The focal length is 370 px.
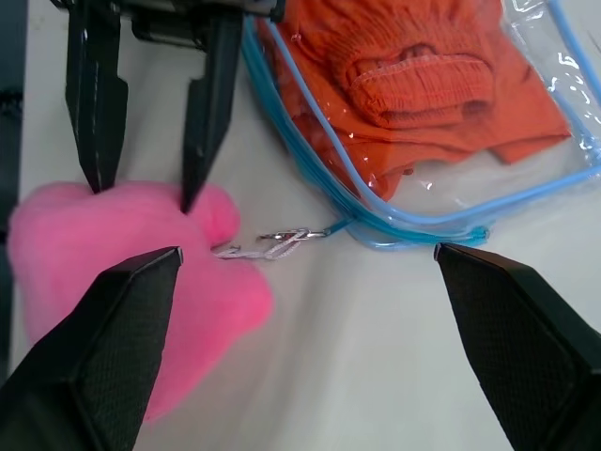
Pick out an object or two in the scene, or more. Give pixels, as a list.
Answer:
- short chain [294, 239]

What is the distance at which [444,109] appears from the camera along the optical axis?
0.20 meters

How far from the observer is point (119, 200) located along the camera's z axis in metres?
0.14

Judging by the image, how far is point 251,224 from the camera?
0.638 ft

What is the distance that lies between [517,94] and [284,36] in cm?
15.1

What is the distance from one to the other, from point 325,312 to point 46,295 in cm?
12.2

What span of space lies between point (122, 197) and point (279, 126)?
9.3 centimetres

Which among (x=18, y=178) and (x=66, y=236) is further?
(x=18, y=178)

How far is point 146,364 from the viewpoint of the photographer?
77 mm

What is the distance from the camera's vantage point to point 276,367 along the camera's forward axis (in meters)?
0.18

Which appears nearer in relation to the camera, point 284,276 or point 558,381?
point 558,381

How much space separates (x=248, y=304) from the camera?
0.16m

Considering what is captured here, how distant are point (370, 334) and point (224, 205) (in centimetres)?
9.9

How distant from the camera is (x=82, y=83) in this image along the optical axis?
132 mm

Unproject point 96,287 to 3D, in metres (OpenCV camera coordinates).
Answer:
(-0.038, 0.012, 0.070)

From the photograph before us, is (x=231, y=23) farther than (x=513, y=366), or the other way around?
(x=231, y=23)

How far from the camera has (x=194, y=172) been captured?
0.472ft

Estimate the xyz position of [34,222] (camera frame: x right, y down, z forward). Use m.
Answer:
(-0.087, -0.001, 0.123)
